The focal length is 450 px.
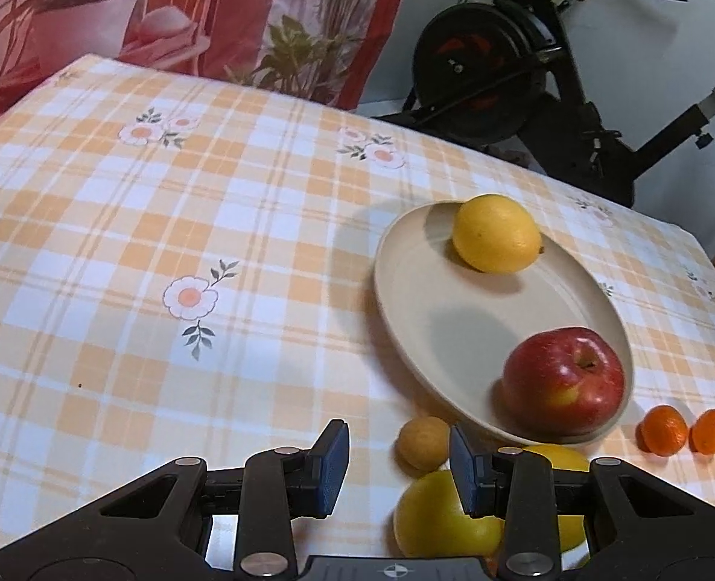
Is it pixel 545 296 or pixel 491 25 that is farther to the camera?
pixel 491 25

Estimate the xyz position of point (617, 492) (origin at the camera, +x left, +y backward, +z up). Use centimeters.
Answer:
(-5.0, -7.1, -3.9)

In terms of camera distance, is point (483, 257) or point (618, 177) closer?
point (483, 257)

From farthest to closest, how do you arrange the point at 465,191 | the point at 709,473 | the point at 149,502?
the point at 465,191, the point at 709,473, the point at 149,502

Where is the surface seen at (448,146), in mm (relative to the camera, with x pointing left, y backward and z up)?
(-93, -457, 154)

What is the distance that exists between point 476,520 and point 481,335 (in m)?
0.144

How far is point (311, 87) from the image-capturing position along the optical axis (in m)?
0.851

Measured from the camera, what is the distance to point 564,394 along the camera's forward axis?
20.1 cm

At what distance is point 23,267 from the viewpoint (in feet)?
0.710

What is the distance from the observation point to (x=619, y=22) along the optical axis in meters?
1.085

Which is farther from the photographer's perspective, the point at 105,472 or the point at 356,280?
the point at 356,280

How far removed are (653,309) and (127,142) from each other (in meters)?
0.498

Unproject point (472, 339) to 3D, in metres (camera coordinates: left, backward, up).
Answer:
(-0.072, -0.276, -0.031)

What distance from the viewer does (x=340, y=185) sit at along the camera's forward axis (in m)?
0.348

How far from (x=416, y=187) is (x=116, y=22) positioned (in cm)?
42.6

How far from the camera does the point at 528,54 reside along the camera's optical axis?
1.092 m

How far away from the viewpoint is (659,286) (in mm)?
411

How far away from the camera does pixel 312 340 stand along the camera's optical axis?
24.7 centimetres

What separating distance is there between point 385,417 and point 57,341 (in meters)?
0.179

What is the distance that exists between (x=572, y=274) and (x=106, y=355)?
1.078ft

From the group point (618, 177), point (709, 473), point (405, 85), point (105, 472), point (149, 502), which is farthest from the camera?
point (405, 85)

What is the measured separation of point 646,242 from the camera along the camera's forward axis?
0.473m

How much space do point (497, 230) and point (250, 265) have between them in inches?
6.24
